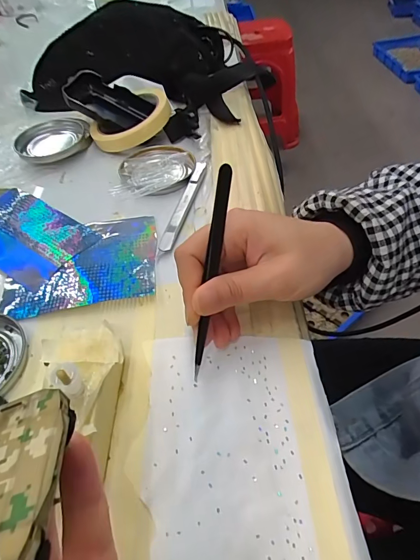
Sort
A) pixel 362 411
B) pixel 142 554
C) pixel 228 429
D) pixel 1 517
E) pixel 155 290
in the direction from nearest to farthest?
pixel 1 517 → pixel 142 554 → pixel 228 429 → pixel 155 290 → pixel 362 411

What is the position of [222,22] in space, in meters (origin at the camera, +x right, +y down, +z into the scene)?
(0.024, -0.504, 0.739)

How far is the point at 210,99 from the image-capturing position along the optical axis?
1.570 ft

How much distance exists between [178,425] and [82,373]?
6.4 cm

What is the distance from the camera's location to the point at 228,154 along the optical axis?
40.8 centimetres

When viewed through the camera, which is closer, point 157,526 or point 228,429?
point 157,526

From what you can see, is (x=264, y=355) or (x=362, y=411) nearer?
(x=264, y=355)

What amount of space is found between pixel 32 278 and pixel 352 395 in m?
0.336

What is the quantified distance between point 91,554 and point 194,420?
0.105 metres

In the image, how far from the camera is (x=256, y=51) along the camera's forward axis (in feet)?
5.264

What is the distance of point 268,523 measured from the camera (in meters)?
0.189

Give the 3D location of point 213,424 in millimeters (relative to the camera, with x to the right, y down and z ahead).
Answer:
(2, 85, 222)

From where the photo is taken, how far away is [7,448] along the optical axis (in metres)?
0.104

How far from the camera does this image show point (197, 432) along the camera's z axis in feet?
0.722

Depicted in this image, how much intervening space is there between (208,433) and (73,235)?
208mm

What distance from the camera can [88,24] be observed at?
48.1 cm

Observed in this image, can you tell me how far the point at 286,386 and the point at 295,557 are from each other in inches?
3.39

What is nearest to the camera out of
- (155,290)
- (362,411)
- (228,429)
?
(228,429)

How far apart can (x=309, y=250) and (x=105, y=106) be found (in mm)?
352

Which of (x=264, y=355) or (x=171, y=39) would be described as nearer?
(x=264, y=355)

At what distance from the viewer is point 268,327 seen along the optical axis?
26.5 cm

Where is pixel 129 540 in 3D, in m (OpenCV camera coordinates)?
(-0.040, 0.129, 0.187)

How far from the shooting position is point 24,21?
2.992ft
